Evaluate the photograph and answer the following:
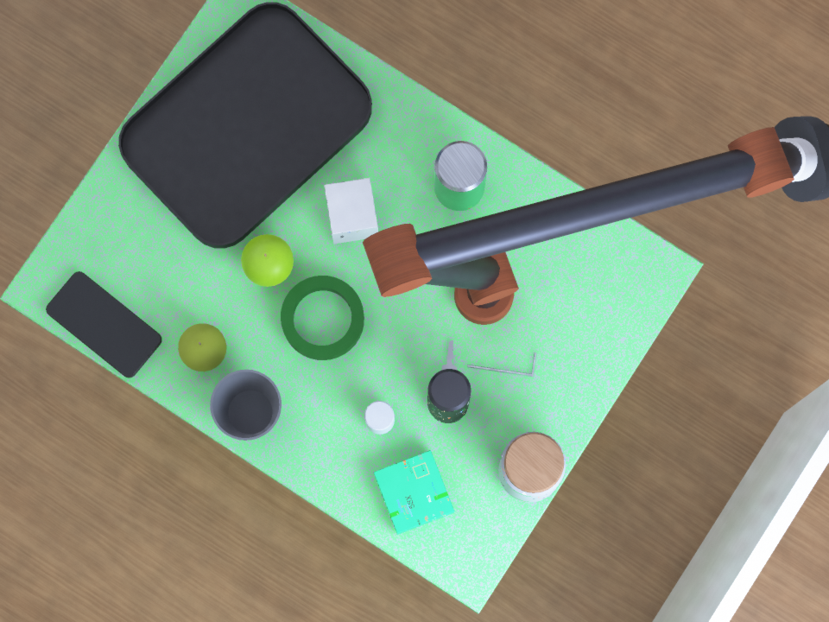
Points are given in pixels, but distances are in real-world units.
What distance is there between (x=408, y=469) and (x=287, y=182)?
1.349 feet

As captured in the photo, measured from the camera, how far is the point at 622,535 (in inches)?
136.02

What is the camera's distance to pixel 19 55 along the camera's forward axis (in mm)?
3585

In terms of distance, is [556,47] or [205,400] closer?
[205,400]

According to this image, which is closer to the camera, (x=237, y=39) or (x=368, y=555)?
(x=237, y=39)

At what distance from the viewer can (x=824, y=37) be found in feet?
11.77

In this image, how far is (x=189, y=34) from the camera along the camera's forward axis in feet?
9.66

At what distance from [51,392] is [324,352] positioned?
792mm

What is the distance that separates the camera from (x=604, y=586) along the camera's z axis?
11.293 ft

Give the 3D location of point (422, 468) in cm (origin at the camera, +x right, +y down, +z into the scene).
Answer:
(1.0, 20.0, 282.0)

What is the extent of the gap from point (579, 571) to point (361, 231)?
0.85 meters

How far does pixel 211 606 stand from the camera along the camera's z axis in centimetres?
343.8

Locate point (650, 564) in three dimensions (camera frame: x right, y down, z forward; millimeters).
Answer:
(366, 393, 3447)

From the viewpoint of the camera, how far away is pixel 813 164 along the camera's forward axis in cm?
264.4

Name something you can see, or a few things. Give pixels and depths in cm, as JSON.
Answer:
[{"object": "box", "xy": [414, 492], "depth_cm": 281.5}, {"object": "jar", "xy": [532, 466], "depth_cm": 272.8}]

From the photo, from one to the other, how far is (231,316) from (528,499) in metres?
0.45

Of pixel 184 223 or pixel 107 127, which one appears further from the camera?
pixel 107 127

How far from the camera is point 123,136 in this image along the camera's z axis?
9.559 feet
